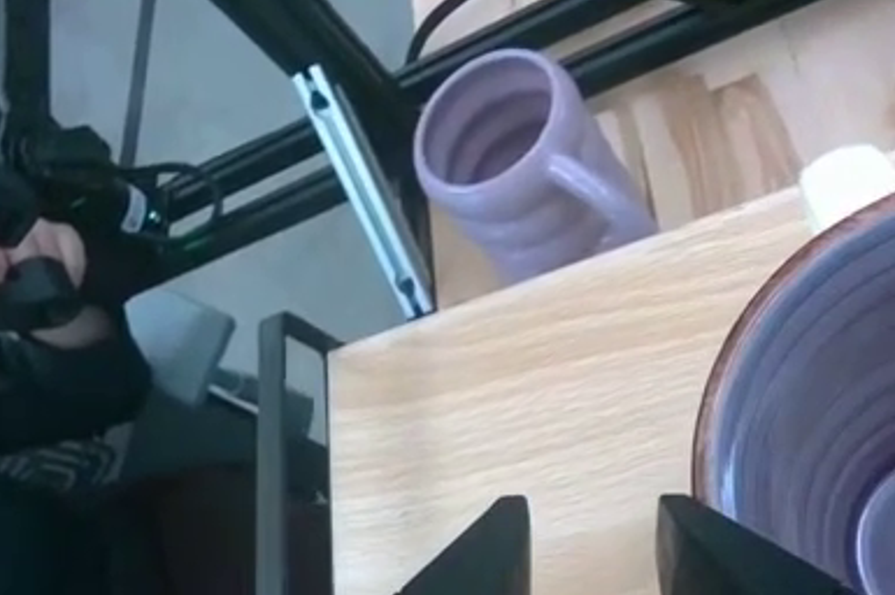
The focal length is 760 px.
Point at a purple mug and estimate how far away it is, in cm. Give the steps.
Pixel: (521, 170)
Endpoints: (449, 214), (597, 126)
Apparent span = √((597 - 449)² + (214 - 126)²) = 172 px
True span ≈ 8.1 cm
Distance from the camera = focal length × true span / apparent span = 760 × 8.1 / 172 = 35.8 cm
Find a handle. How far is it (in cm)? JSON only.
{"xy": [607, 201], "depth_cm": 32.7}
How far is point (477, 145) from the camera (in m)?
0.386
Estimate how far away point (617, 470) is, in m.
0.223
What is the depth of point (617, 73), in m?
0.447
